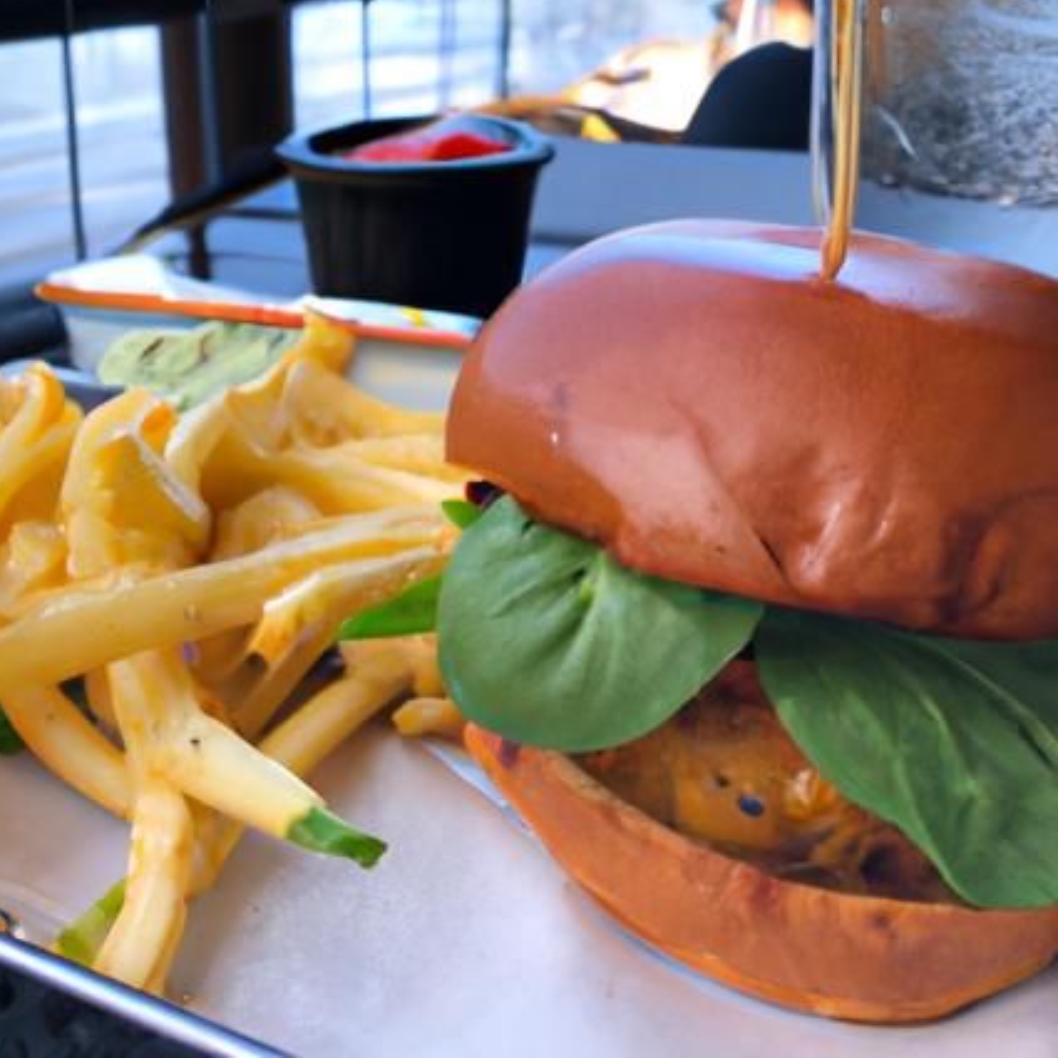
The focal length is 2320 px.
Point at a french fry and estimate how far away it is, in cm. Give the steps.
Location: (147, 848)
Opposite edges: (147, 654), (150, 982)
Size in pixels = √((150 − 147)² + (982 − 654)²) = 328 px
Actual size ≈ 5.5 cm
Depth = focal length × actual size / size in pixels = 2320 × 5.5 / 328 = 38.9 cm
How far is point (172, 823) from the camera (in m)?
0.40
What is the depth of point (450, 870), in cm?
42.0
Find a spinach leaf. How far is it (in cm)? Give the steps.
Location: (572, 637)
Opposite edges: (440, 607), (721, 666)
Size in pixels = √((721 − 440)² + (666 − 607)²) = 287 px
Actual size ≈ 4.7 cm
Depth = focal length × actual size / size in pixels = 2320 × 4.7 / 287 = 38.0 cm
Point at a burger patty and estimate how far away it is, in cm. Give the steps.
Location: (758, 795)
Opposite edges: (644, 736), (952, 900)
Size in pixels = √((952 − 644)² + (900 − 736)²) = 349 px
Actual size ≈ 5.8 cm
Depth = focal length × actual size / size in pixels = 2320 × 5.8 / 349 = 38.6 cm
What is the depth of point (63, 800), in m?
0.44
